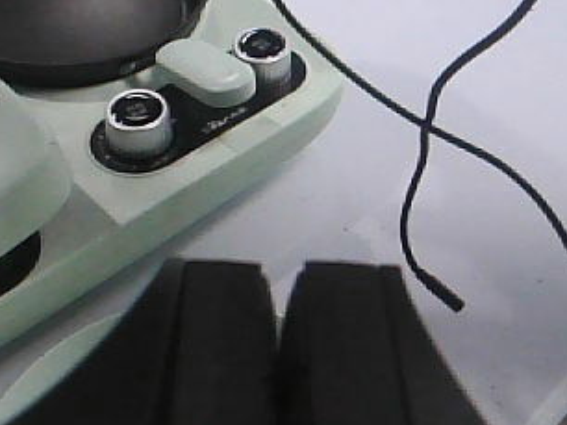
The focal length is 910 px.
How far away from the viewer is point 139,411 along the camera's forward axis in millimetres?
83

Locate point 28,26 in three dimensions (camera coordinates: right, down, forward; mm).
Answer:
(-155, -112, 545)

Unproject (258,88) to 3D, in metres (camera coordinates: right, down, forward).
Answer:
(-0.014, -0.068, 0.496)

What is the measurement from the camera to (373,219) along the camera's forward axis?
0.517 metres

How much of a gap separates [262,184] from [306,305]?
16.96 inches

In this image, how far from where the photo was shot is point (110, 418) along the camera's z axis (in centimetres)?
8.1

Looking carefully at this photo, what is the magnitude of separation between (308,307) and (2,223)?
0.991 feet

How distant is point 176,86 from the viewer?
0.463m

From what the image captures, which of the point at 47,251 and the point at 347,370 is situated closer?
the point at 347,370

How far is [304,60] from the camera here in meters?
0.518

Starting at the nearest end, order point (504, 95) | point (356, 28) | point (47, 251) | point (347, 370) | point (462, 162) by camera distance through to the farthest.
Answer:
point (347, 370)
point (47, 251)
point (462, 162)
point (504, 95)
point (356, 28)

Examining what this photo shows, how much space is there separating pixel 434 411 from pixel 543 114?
518mm

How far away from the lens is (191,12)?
1.737 ft

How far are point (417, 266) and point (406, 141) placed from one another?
0.316 ft

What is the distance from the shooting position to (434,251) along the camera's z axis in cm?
50.3

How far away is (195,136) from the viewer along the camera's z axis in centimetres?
47.2

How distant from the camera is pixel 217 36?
534mm

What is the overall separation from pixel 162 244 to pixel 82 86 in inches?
3.82

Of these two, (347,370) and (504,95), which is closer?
(347,370)

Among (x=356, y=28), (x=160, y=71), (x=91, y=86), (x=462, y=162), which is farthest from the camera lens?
(x=356, y=28)

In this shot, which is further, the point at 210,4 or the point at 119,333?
the point at 210,4

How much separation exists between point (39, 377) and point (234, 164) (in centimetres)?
13.9

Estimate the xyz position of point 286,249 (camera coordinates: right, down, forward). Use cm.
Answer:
(0.2, 2.0, 50.2)
